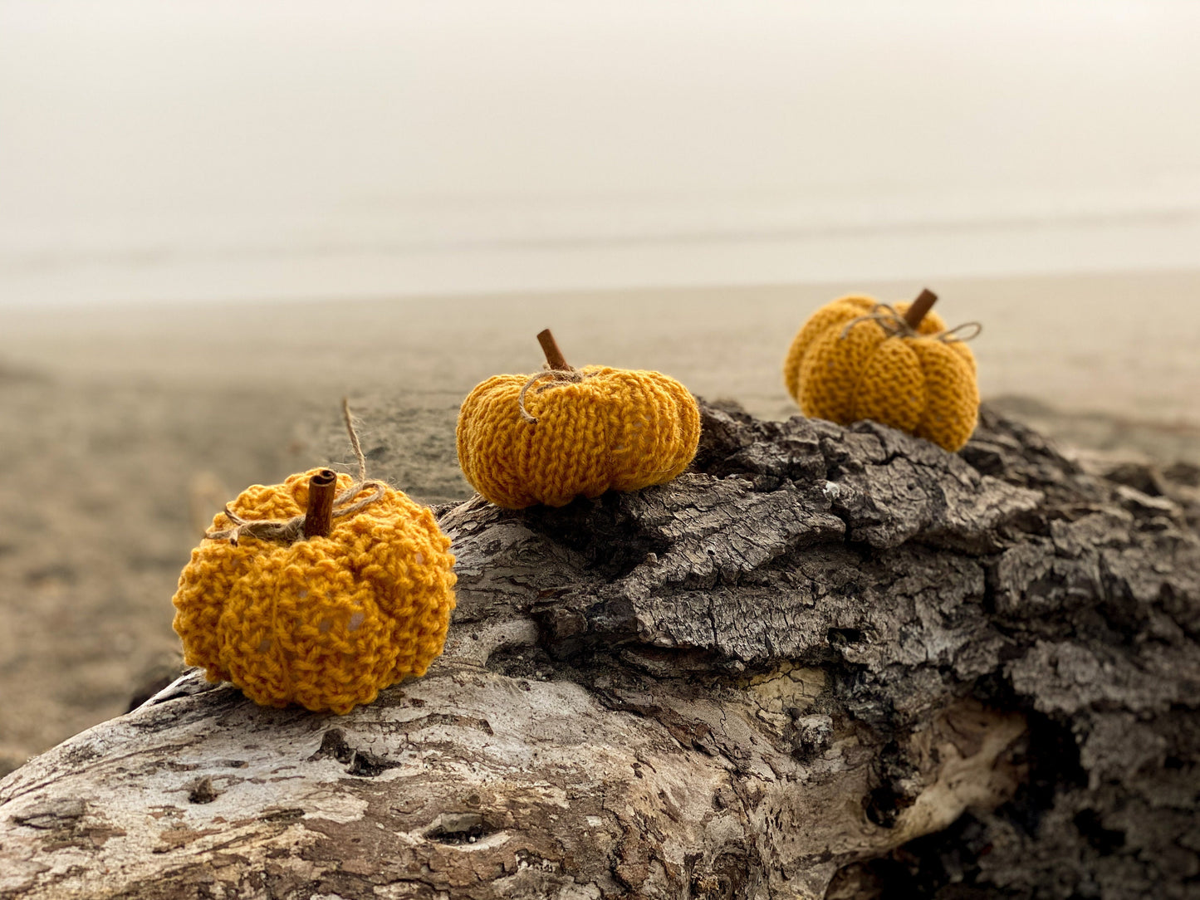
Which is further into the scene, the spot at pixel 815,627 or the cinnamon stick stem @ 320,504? the spot at pixel 815,627
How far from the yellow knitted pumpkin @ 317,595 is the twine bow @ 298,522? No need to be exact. approx. 1 in
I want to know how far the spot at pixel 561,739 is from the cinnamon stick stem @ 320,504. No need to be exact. approx. 4 in
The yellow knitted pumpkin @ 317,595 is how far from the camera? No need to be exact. approx. 18 in
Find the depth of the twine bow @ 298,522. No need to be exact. approx. 18 in
